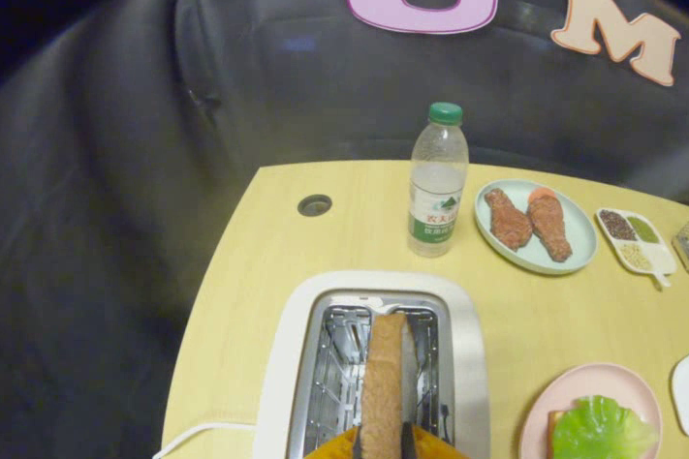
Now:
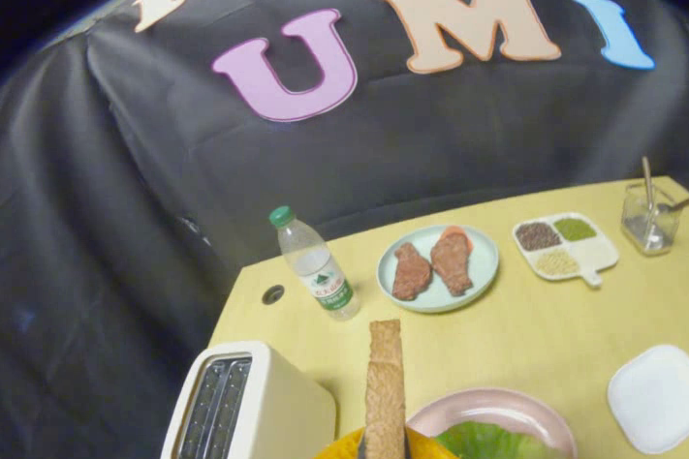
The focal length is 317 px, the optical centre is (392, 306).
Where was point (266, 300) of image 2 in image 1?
[303, 210]
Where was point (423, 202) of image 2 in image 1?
[488, 152]
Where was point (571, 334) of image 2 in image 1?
[645, 324]
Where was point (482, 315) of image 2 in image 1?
[578, 287]
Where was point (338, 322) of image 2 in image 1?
[423, 258]
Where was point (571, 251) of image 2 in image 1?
[644, 250]
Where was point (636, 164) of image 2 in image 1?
[683, 191]
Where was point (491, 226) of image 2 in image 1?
[579, 201]
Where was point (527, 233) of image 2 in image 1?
[609, 220]
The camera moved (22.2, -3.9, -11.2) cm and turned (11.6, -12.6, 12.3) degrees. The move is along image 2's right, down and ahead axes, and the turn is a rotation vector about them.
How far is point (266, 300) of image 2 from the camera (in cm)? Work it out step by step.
Same point in image 1: (303, 210)
Lens distortion: too large to triangulate
Estimated depth ≈ 65.6 cm
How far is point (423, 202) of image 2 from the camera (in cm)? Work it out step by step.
Same point in image 1: (488, 152)
Lens distortion: too large to triangulate
Estimated depth ≈ 77.6 cm
